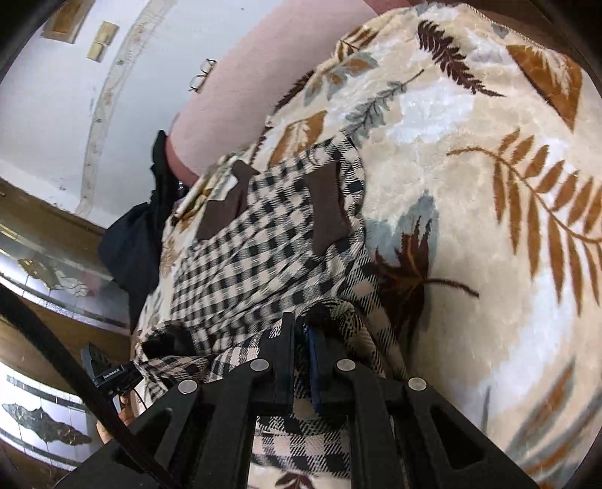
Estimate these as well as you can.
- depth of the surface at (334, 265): 18.6 cm.
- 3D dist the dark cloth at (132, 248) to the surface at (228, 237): 52.1 cm.
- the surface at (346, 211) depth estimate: 18.6 cm.
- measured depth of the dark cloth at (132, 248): 60.1 cm.
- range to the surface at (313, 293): 19.2 cm.
